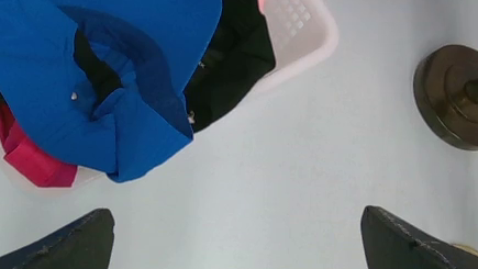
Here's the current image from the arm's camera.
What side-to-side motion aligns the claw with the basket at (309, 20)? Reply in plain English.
Measured left/right from the fingertips, the basket at (309, 20) sits 77 millimetres right.
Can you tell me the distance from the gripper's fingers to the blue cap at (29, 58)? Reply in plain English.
The blue cap at (29, 58) sits 230 millimetres from the gripper's fingertips.
